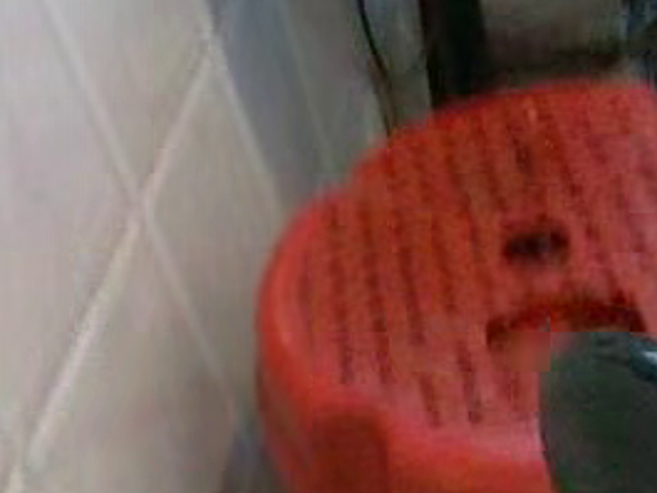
1. Which has the larger depth value, the surface at [653, 474] or the red stool at [576, 296]?
the red stool at [576, 296]
2. The surface at [254, 157]: how much farther than the surface at [115, 196]?
about 200 mm
3. Tell me how far into the scene the surface at [581, 276] sits, measured from the camera.
about 493 mm
4. How much distance separates the camera from the surface at [157, 293]?
about 586 mm
5. So how far is the surface at [254, 157] from the red stool at [576, 296]?
about 323 mm
6. What's the distance from my viewpoint to the surface at [154, 21]?
about 612 mm
7. Say how far the surface at [157, 293] is from the surface at [271, 102].
about 252 mm
